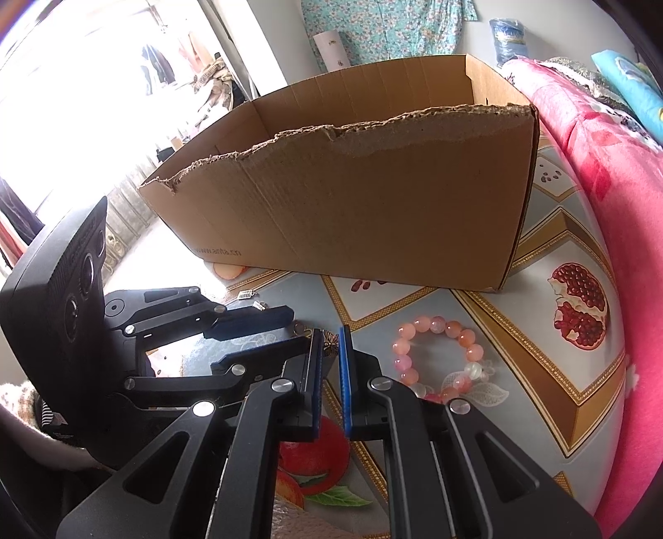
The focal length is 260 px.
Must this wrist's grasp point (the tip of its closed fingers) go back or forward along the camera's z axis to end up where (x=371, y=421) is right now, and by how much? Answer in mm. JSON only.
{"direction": "back", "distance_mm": 63}

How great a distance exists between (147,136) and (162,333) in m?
2.644

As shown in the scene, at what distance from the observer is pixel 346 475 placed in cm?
10.0

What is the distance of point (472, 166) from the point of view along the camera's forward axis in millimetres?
79

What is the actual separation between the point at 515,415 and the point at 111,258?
8.589 feet

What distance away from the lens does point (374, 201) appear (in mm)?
112

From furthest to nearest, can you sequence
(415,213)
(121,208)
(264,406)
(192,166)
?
(121,208) → (192,166) → (415,213) → (264,406)

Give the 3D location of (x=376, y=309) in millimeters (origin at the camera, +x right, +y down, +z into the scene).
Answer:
(30, 22, 157)

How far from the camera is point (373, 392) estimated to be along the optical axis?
0.242 feet

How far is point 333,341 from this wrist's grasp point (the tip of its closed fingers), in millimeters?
23

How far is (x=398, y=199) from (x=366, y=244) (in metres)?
0.039

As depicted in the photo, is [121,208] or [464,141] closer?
[464,141]

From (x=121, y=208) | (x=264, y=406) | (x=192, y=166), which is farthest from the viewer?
(x=121, y=208)

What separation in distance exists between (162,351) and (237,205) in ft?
0.532

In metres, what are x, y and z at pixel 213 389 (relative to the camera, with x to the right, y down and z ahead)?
(-0.054, 0.054, 0.103)

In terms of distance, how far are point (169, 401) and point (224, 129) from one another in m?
0.303

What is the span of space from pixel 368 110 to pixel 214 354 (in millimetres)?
305

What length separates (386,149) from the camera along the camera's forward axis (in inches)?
3.44

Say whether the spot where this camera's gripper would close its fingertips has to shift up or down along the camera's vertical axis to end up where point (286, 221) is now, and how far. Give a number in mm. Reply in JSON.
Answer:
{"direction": "up", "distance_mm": 68}

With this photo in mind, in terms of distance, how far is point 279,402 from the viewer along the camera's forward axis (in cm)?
7.0

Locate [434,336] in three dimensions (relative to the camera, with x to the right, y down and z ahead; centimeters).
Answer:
(5.9, 3.5, 13.1)

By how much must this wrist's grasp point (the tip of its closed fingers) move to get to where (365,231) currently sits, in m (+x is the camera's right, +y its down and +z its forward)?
(0.018, -0.059, 0.003)

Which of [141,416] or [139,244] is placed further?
[139,244]

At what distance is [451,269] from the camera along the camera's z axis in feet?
0.430

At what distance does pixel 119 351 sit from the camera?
0.098m

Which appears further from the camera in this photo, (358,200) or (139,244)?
(139,244)

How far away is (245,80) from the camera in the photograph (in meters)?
1.437
